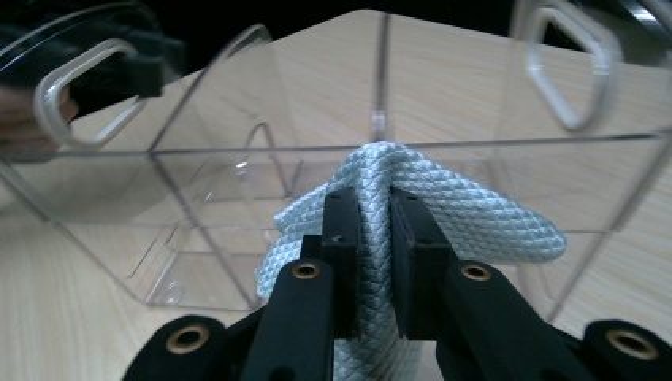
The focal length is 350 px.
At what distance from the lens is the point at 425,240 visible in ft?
0.237

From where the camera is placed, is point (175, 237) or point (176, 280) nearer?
point (176, 280)

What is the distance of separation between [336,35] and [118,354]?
1.662 ft

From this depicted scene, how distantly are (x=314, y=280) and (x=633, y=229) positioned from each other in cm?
24.6

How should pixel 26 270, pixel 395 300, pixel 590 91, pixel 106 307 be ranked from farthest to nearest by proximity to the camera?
pixel 590 91 > pixel 26 270 > pixel 106 307 > pixel 395 300

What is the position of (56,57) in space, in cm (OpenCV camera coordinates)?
(-15.6, -7.4, 19.1)

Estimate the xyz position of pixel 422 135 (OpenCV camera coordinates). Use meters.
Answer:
(0.081, -0.051, 0.321)

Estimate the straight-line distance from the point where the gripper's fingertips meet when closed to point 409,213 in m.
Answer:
0.029

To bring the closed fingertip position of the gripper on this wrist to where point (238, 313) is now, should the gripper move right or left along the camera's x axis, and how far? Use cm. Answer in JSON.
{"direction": "left", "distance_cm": 6.8}

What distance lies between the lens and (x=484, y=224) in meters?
0.109

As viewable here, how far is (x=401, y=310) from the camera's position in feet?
0.257

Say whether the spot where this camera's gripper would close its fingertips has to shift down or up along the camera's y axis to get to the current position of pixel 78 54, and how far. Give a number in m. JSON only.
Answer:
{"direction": "up", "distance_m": 0.085}

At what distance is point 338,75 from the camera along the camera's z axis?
17.34 inches

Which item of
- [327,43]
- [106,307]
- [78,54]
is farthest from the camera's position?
[327,43]

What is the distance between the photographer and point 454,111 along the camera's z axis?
0.344 metres

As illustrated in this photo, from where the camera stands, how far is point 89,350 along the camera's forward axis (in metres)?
0.204

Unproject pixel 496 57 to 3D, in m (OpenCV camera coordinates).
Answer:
(0.198, -0.162, 0.421)

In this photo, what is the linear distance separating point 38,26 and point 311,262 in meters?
0.263

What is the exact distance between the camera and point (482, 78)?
1.272 ft

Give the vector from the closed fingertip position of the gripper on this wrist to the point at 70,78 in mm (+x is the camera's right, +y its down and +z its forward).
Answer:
(-151, -66, 70)

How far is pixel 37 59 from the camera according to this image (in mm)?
187

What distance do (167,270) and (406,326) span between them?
215mm

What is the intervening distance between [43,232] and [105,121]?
0.622 feet

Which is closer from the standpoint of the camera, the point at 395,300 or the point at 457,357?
the point at 457,357

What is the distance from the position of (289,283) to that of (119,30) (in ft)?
0.835

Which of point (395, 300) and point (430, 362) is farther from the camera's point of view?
point (430, 362)

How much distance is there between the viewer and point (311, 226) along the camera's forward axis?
0.114 m
